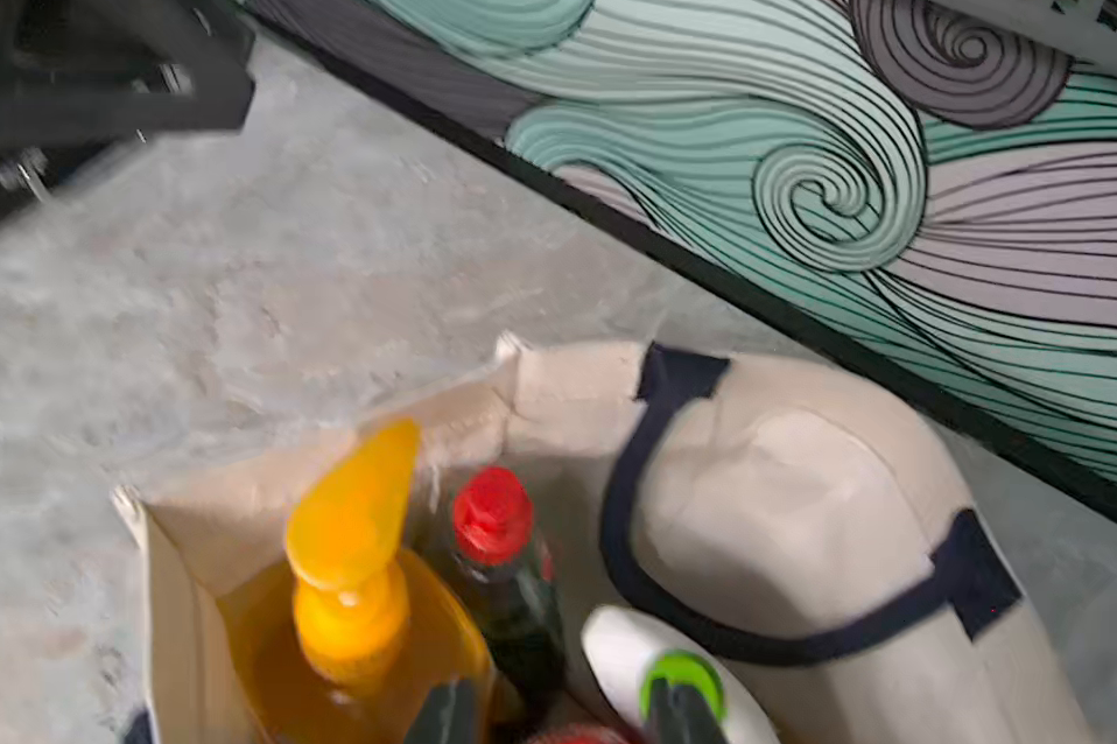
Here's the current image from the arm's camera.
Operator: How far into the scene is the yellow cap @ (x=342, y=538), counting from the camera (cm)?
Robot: About 23 cm
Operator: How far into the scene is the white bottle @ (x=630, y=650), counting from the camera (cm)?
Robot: About 29 cm
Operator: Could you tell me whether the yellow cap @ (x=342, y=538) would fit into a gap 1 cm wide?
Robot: Nope
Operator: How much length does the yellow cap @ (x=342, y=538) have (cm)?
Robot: About 7 cm
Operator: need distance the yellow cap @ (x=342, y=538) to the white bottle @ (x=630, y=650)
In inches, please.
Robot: About 5 in
